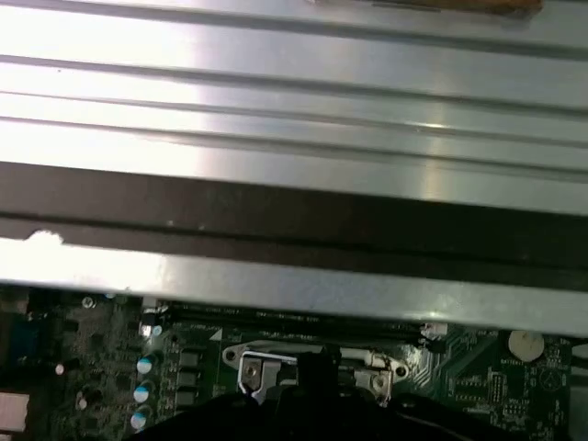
[request] The point at (93, 300) is how far from the camera in mm?
[reply] Depth: 203 millimeters.
[request] How far from the point at (157, 118) is the point at (93, 300) in mm?
[reply] 117 millimeters
[request] What is the true 3D distance from the point at (564, 68) to the point at (118, 140) in mm?
[reply] Around 291 millimeters, point to point.
